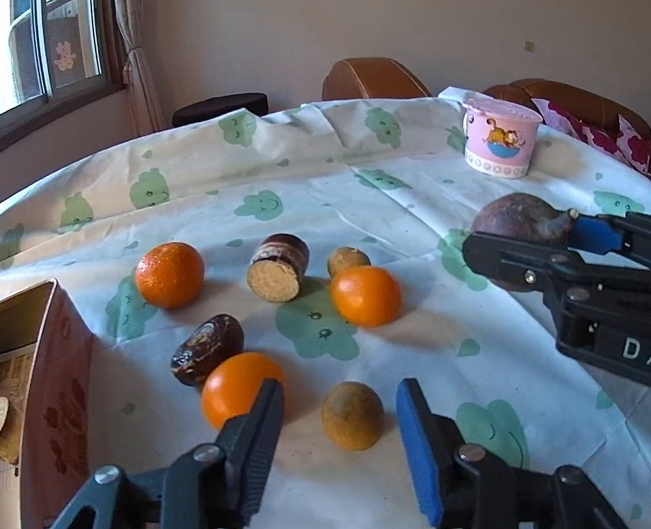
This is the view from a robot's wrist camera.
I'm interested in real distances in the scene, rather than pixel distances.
- spatial distance pixel (x=453, y=464) to pixel (x=175, y=137): 0.400 m
- Euclidean distance pixel (x=86, y=297) to pixel (x=287, y=12): 2.415 m
- pixel (x=175, y=137) behind pixel (x=86, y=297) (depth): 0.133 m
- camera-to-pixel (x=516, y=173) distance: 0.363 m
- pixel (x=453, y=464) distance to camera: 0.066 m
- nearest pick (pixel (x=343, y=525), pixel (x=305, y=176)): pixel (x=343, y=525)
- pixel (x=287, y=12) distance from lens: 1.874 m
- pixel (x=516, y=173) distance from pixel (x=343, y=525): 0.406 m
